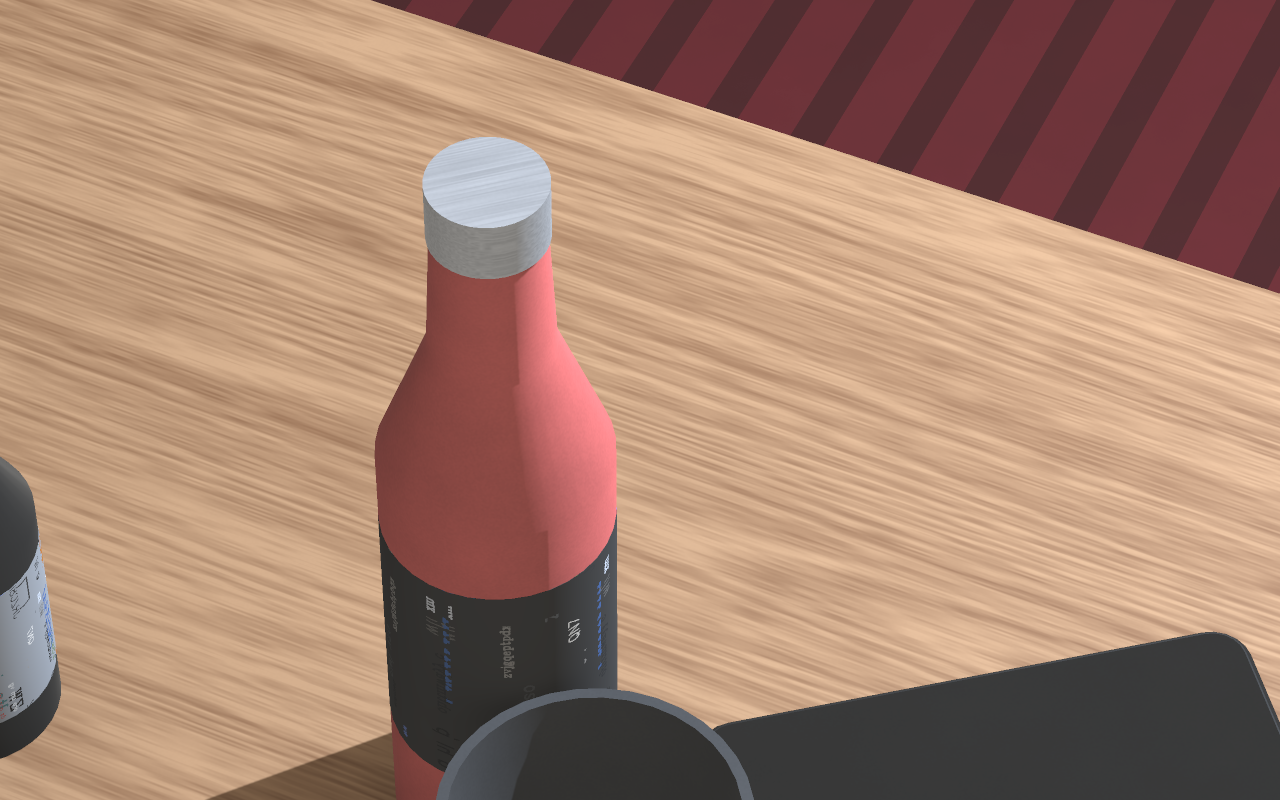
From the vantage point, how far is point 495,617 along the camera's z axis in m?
1.129

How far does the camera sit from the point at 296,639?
1.264 meters

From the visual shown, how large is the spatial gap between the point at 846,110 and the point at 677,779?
152.5cm

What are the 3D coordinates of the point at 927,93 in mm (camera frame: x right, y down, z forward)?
(169, -180, 2669)

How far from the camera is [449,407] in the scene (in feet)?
3.586

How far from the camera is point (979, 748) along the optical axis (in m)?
1.228

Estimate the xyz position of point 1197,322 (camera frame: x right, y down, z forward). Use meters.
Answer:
(0.165, -0.023, 1.345)

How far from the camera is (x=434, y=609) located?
3.719 ft

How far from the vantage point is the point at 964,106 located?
2662 millimetres

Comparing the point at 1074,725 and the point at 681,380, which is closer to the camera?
the point at 1074,725

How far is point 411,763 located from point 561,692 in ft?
0.194

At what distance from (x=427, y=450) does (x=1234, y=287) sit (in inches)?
13.53

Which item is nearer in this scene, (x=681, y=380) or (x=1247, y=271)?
(x=681, y=380)

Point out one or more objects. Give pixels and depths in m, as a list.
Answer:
- bottle (491, 476): 1.099 m

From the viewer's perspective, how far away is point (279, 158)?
1391 millimetres

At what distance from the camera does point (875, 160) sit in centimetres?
263.1

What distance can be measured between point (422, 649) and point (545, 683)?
32mm

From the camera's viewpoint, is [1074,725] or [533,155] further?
[1074,725]
